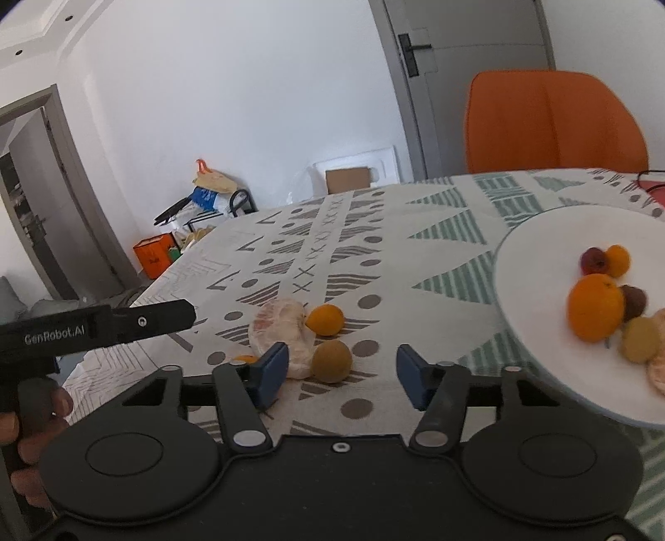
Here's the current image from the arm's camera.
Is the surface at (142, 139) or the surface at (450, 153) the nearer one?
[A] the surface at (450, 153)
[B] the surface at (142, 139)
A

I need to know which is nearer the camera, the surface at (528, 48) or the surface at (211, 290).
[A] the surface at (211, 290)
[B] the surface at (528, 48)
A

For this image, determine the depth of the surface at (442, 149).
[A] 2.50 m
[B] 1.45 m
B

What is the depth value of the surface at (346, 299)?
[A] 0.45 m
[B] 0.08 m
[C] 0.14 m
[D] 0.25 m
D

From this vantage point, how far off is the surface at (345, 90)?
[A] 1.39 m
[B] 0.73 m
A

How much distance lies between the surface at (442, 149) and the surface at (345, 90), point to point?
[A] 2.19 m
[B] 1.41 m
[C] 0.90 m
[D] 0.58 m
D

